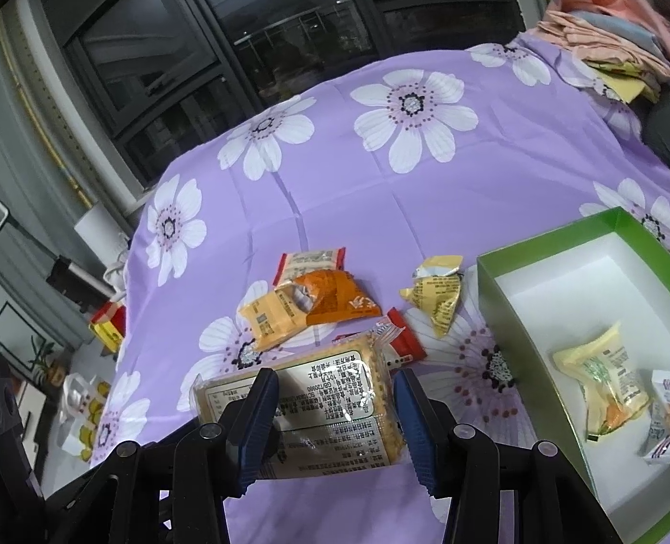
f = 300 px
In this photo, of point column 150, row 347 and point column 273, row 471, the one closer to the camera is point column 273, row 471.
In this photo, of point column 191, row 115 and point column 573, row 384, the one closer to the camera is point column 573, row 384.
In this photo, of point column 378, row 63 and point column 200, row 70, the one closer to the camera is point column 378, row 63.
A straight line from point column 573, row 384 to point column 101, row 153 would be 62.5 inches long.
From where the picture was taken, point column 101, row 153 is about 36.8 inches away.
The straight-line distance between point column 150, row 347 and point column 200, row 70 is 41.1 inches.
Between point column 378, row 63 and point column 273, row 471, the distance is 29.2 inches.
